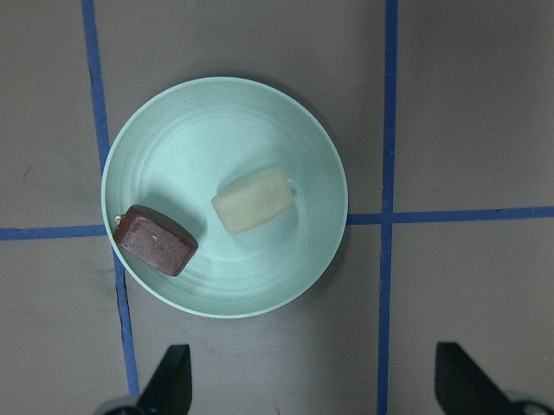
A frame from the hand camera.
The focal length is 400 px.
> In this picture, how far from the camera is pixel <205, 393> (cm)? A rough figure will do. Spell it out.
Thirty-nine centimetres
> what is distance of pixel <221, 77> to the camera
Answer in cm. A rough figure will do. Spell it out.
Thirty-one centimetres
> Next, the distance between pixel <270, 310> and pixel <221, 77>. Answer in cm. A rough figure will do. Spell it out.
Twenty centimetres
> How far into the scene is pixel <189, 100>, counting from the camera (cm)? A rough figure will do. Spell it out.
Thirty-two centimetres
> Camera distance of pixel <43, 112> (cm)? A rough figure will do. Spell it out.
Thirty-three centimetres
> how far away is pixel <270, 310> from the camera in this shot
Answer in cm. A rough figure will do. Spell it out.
Thirty-four centimetres
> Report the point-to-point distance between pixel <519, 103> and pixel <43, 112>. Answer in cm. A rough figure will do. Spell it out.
Forty centimetres
